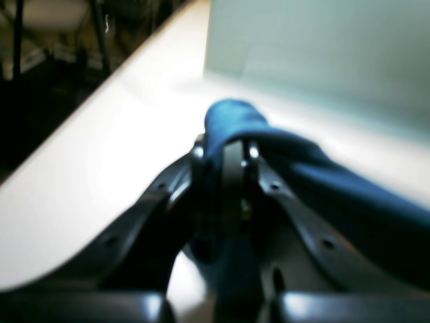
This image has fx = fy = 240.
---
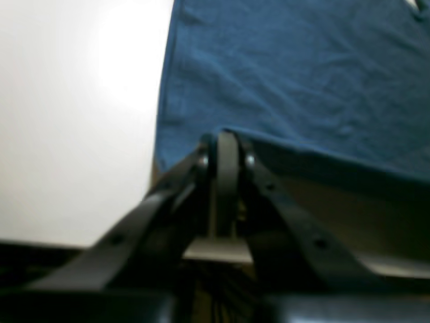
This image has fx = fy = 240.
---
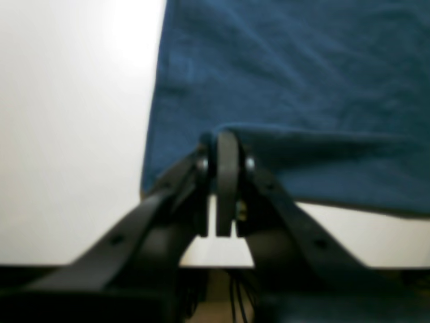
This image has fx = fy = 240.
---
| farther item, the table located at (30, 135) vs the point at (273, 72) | point at (273, 72) |
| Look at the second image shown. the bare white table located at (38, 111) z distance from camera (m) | 0.20 |
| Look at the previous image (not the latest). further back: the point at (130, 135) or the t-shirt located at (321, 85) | t-shirt located at (321, 85) |
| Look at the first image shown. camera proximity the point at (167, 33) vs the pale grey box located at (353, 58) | pale grey box located at (353, 58) |
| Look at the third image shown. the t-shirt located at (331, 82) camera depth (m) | 0.24 |
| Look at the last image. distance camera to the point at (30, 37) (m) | 0.16 |
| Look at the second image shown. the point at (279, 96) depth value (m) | 0.28 |
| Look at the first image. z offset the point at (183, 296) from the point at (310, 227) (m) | 0.24 |
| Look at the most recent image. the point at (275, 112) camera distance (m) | 0.22 |
